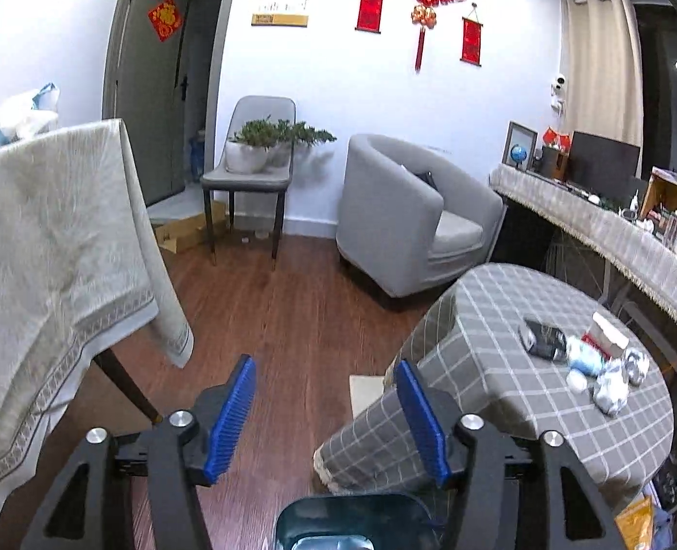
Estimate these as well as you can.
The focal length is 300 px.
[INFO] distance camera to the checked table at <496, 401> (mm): 254
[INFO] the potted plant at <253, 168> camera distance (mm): 1303
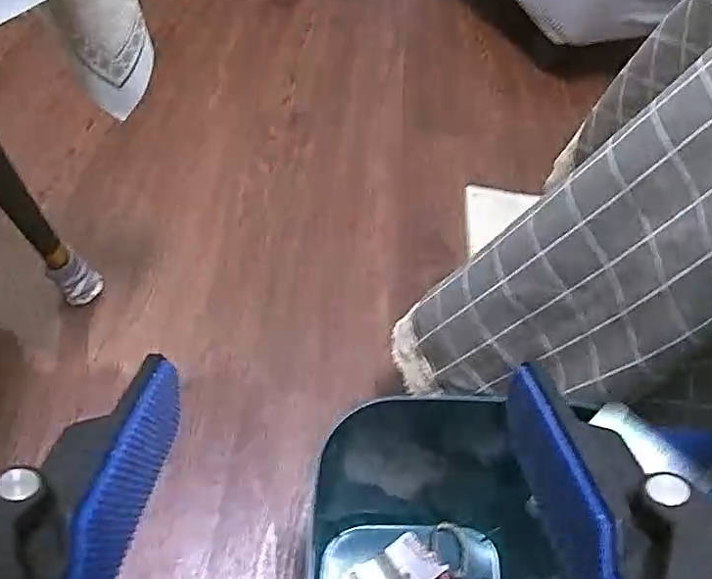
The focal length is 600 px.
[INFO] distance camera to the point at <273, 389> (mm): 678
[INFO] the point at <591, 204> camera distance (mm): 362
